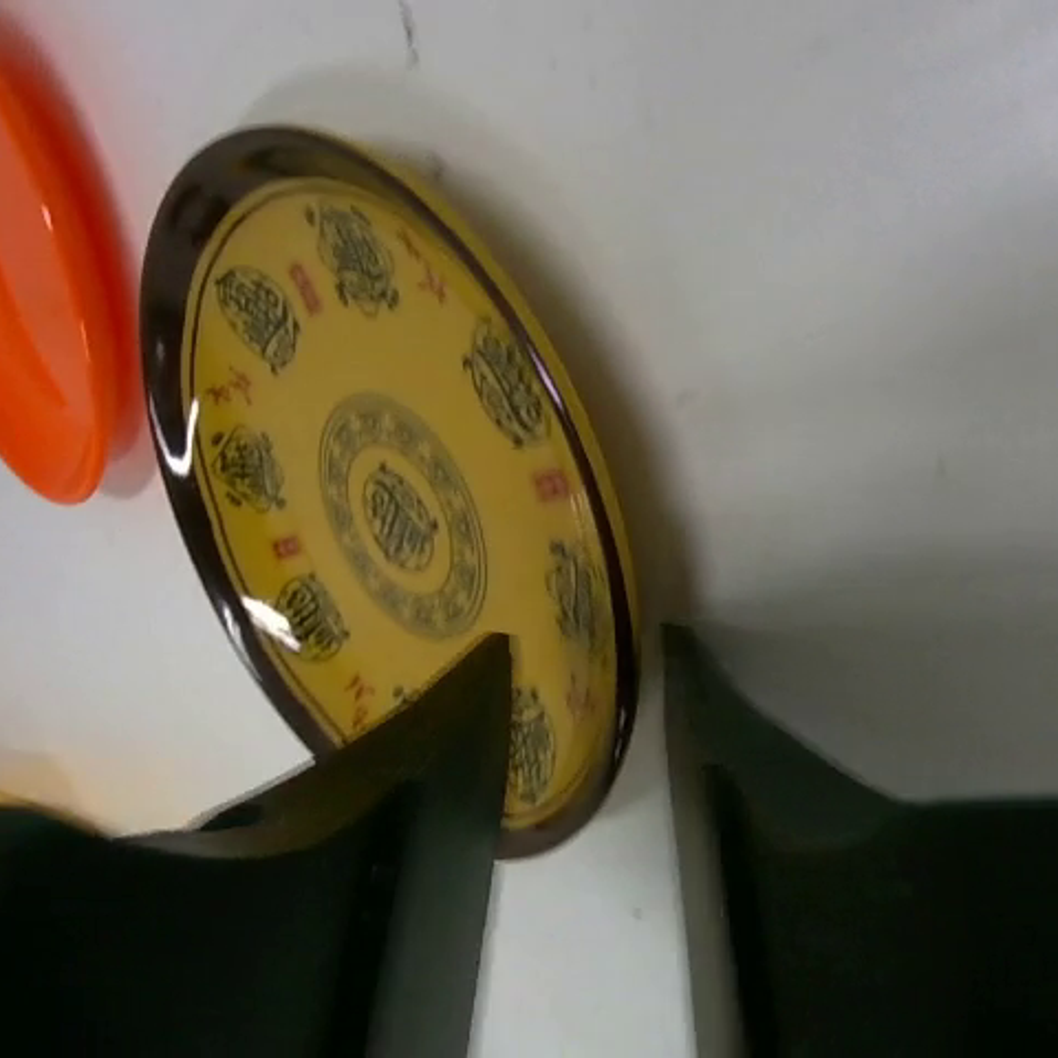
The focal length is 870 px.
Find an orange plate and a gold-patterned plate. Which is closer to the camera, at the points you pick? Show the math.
Orange plate: at (9, 296), depth ~ 27.1 cm
Gold-patterned plate: at (386, 479), depth ~ 18.1 cm
Compare the depths: 18.1 < 27.1
Answer: gold-patterned plate
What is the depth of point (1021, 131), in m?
0.092
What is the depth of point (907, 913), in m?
0.031
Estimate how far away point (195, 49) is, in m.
0.178
